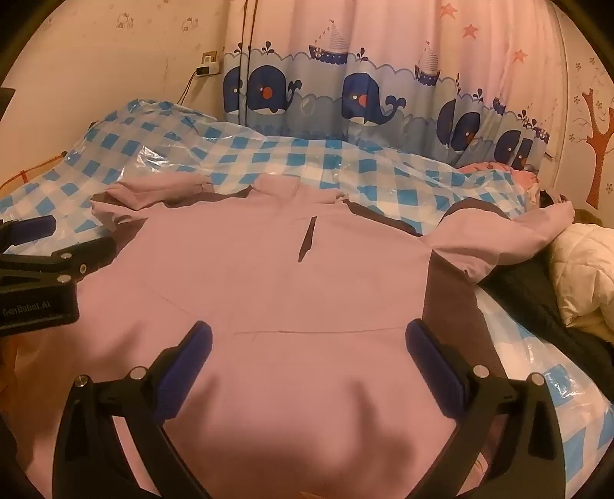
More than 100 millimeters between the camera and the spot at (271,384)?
Yes.
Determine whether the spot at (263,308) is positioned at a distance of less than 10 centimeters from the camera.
No.
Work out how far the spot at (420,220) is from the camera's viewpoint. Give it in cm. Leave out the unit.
52.2
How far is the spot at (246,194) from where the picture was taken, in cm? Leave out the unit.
46.1
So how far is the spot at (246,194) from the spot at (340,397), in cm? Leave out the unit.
41.0
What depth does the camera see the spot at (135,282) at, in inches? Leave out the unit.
8.9
